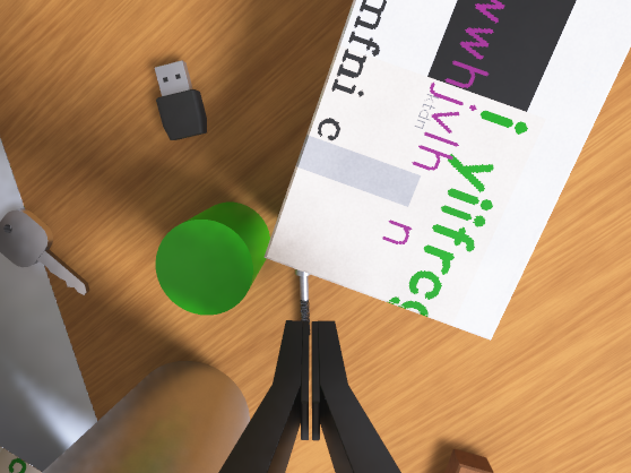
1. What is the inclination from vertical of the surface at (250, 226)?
0°.
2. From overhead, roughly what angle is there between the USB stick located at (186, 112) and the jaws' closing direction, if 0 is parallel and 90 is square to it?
78°.
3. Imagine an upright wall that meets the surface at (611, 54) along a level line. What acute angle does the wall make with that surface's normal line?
0°.
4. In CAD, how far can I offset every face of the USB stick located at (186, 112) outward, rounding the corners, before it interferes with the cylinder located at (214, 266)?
3 centimetres.
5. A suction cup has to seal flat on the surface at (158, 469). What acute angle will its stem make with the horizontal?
6°.
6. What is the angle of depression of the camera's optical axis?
76°.
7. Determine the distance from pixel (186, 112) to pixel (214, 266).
6 centimetres.
